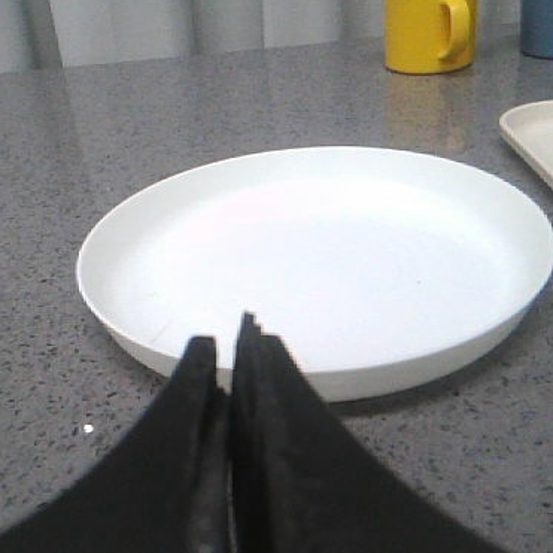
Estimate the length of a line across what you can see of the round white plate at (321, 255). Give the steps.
True size ≈ 16.6 cm
Opposite edges: (76, 274), (550, 274)
Size in pixels = 550 - 76 = 474 px
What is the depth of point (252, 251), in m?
0.32
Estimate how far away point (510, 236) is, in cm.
29.3
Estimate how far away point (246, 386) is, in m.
0.10
